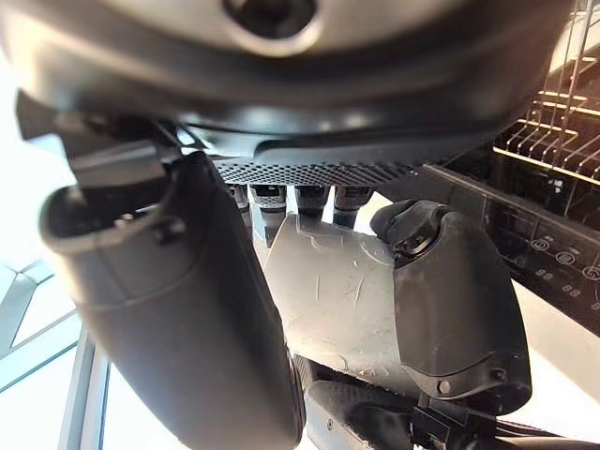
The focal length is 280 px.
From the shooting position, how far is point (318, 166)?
0.068 m

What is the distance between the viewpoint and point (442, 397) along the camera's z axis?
103mm

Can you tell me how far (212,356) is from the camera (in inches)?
2.42

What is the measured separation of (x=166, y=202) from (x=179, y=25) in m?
0.027

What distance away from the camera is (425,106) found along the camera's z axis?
5.0cm

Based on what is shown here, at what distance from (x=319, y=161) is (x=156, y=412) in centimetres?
6.8

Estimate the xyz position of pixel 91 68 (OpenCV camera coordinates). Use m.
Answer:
(-0.030, -0.024, 0.041)

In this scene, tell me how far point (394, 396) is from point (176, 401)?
0.371 ft

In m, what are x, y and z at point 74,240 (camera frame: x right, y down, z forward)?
(-0.037, 0.001, 0.047)

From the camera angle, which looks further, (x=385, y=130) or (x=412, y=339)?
(x=412, y=339)

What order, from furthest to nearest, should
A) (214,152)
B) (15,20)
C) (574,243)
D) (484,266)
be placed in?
(574,243)
(484,266)
(214,152)
(15,20)

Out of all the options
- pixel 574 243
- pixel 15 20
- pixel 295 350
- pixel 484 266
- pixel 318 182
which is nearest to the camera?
pixel 15 20

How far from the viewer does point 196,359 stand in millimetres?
60

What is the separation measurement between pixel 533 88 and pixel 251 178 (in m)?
0.064

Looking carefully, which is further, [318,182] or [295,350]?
[295,350]

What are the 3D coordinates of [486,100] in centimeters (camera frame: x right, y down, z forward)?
(3.3, -2.4, 5.0)

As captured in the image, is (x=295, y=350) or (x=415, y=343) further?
(x=295, y=350)

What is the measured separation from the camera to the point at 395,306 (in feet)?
0.416

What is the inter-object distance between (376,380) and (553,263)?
0.255 metres

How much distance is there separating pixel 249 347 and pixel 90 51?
0.060 metres

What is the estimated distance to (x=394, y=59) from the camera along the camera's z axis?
0.144 ft

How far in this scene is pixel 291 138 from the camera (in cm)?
5.5

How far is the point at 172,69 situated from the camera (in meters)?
0.043
